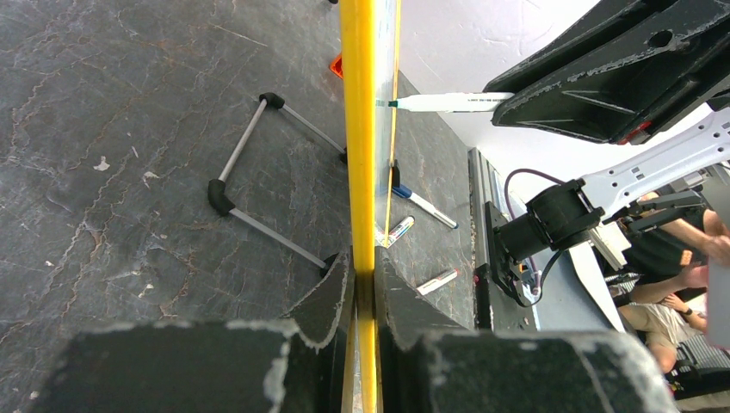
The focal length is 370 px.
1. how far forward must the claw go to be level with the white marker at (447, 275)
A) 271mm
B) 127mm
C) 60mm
B) 127mm
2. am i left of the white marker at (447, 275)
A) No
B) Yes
B) Yes
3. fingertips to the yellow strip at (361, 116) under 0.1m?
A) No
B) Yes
B) Yes
